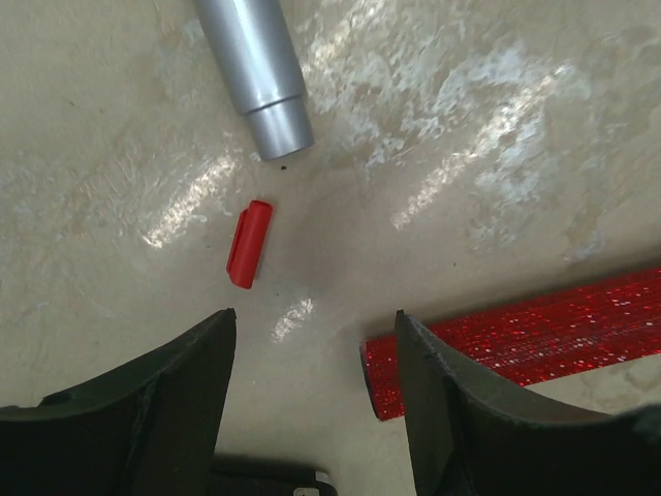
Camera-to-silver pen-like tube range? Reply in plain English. The silver pen-like tube is at a depth of 6 in.
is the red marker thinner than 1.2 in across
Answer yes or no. Yes
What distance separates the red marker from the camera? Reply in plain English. Relative to the camera, the red marker sits at a depth of 7 in.
